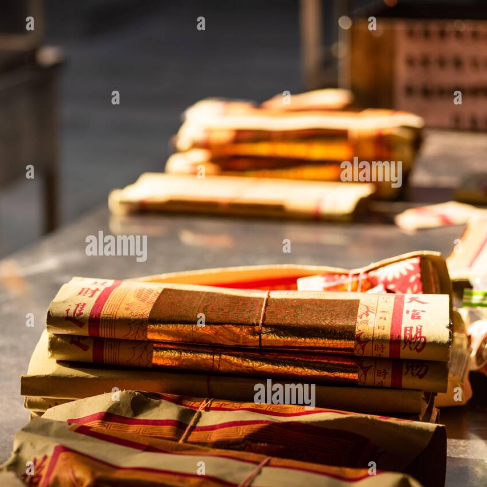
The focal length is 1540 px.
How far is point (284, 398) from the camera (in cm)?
97.0
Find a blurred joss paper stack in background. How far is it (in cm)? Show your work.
Position in the image: (281, 158)
Endpoints: (112, 194), (419, 140)
Size in pixels = sqrt((419 - 112)^2 + (194 - 140)^2) = 312 px
Physical size: about 29.9 cm
Depth = focal length * physical size / size in pixels = 1540 * 29.9 / 312 = 147.6 cm
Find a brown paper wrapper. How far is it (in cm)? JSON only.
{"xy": [175, 466], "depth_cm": 89.7}
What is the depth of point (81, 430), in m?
0.934
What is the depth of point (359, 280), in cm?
107.8
